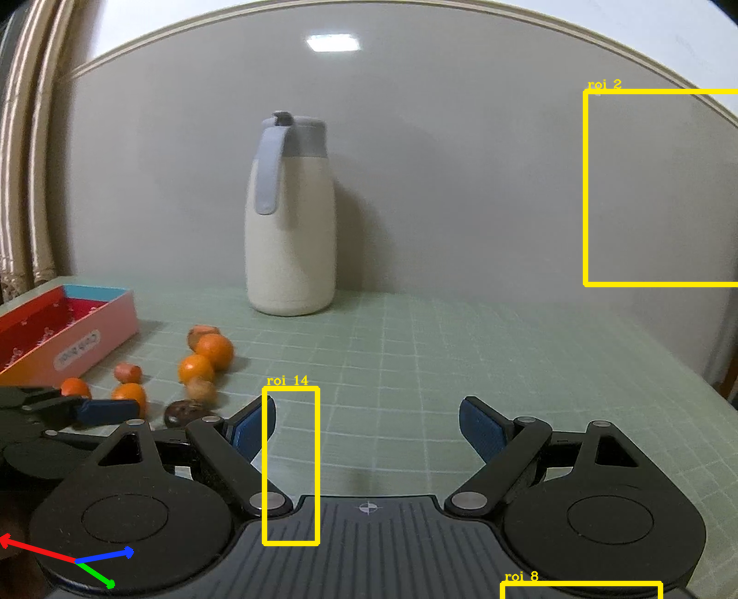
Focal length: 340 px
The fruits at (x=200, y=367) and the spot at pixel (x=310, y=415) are 0.107 m apart.
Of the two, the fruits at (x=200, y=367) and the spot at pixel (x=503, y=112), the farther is the spot at pixel (x=503, y=112).
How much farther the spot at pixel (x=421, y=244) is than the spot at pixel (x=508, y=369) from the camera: 0.205 m.
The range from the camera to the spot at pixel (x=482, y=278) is 0.560 m.
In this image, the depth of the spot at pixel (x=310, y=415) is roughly 0.269 m.
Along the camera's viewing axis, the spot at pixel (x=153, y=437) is 0.078 m out.
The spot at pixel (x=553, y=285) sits 0.551 m from the camera.
